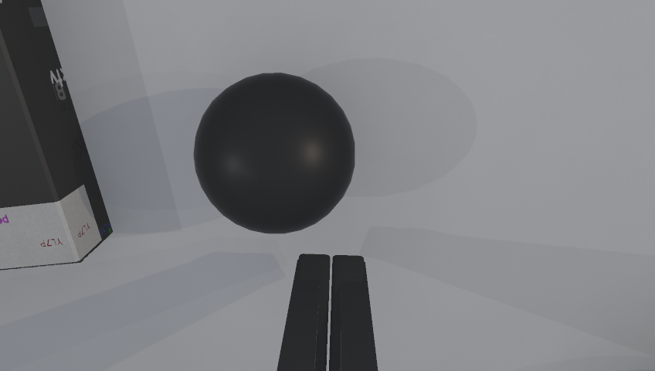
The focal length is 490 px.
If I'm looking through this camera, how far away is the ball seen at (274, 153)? In camera coordinates, the ball seen at (274, 153) has a depth of 104 mm.
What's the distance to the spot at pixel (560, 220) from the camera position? From the lens, the spot at pixel (560, 220) is about 147 mm away.
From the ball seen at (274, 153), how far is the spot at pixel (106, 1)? The 3D distance between the ball seen at (274, 153) and the spot at pixel (106, 1) comes to 70 mm.
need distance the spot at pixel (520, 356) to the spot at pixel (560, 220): The real-world distance between the spot at pixel (520, 356) and the spot at pixel (560, 220) is approximately 50 mm.
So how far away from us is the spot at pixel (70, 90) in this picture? The distance from the camera to the spot at pixel (70, 90) is 141 mm.
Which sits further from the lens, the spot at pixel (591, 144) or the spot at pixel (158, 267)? Of the two, the spot at pixel (158, 267) and the spot at pixel (591, 144), the farther is the spot at pixel (158, 267).
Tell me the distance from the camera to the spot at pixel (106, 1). From where the picture was taken, the spot at pixel (106, 1) is about 132 mm away.
